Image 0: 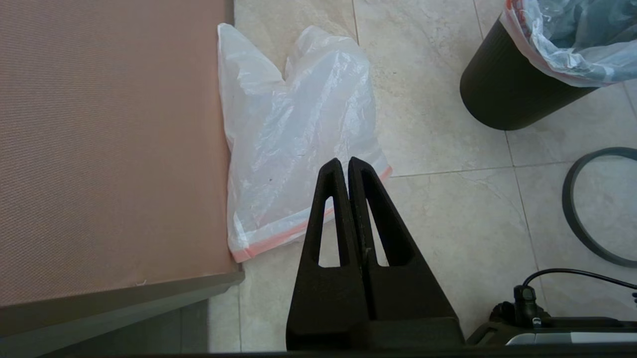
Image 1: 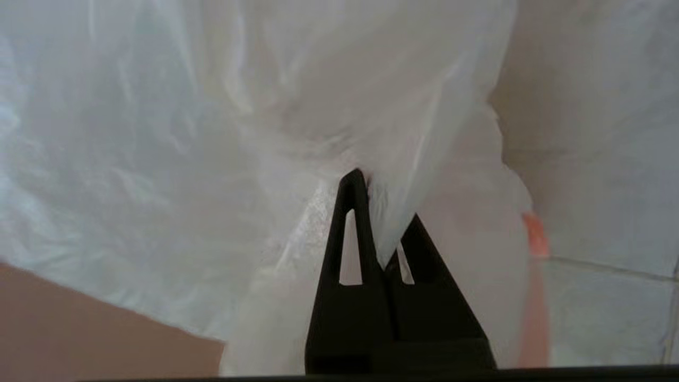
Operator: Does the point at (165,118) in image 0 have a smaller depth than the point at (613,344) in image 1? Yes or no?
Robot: No.
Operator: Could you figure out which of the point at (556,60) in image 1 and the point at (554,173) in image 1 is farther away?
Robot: The point at (554,173) in image 1.
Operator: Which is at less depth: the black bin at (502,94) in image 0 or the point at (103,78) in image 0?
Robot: The point at (103,78) in image 0.
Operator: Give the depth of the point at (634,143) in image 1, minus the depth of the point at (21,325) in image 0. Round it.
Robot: -4 cm.
